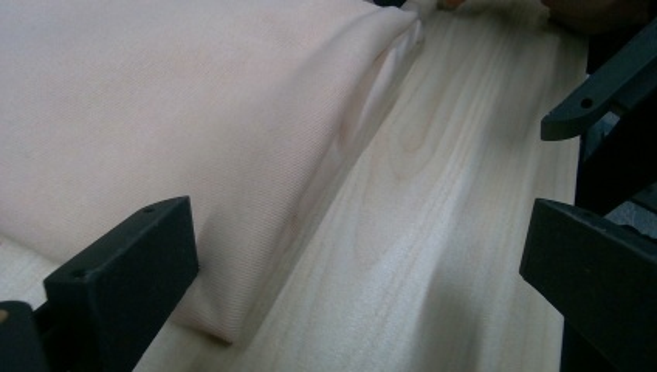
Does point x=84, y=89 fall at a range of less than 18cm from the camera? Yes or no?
yes
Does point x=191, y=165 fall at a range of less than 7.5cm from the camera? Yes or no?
no
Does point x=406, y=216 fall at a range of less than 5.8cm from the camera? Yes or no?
no
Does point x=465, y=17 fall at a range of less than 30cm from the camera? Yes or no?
yes
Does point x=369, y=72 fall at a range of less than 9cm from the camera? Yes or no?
no
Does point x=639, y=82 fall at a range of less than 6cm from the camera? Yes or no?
no
